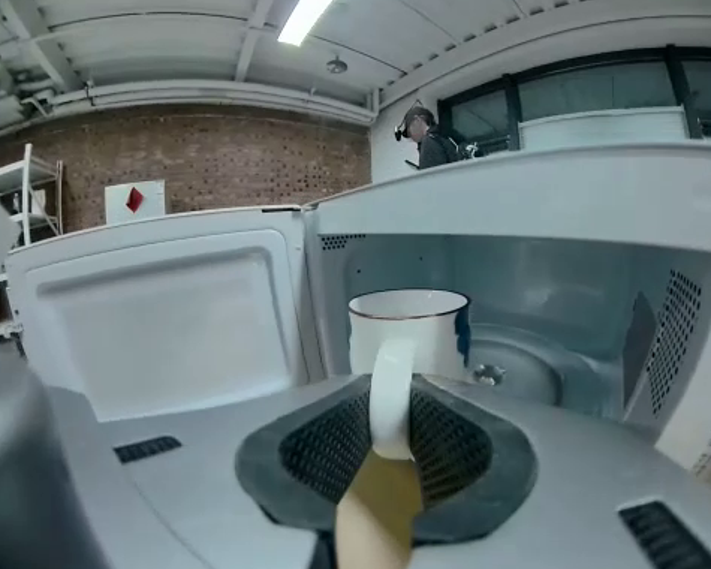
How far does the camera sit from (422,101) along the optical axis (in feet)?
7.143

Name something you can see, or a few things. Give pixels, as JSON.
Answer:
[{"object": "cup", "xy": [407, 319]}]

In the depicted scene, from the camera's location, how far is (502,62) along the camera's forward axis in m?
1.286

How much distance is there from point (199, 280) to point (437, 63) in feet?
9.873

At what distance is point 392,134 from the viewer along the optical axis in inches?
105.08

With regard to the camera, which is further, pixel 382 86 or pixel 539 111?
pixel 382 86

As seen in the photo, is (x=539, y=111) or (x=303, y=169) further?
(x=303, y=169)

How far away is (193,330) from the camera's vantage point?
223 millimetres

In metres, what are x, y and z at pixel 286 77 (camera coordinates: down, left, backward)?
(-2.405, 0.919, -2.072)

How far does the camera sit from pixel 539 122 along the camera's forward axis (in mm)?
1445

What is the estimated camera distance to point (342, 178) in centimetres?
297.6

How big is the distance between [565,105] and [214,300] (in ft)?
9.444

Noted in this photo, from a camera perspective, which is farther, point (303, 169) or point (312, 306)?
point (303, 169)

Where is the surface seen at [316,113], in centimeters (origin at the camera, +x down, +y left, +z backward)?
(-217.1, 57.3, -247.6)

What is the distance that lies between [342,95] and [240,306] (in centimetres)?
347.4

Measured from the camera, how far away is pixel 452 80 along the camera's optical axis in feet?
5.746

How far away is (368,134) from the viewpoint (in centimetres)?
301.5

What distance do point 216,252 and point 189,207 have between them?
2.652 meters
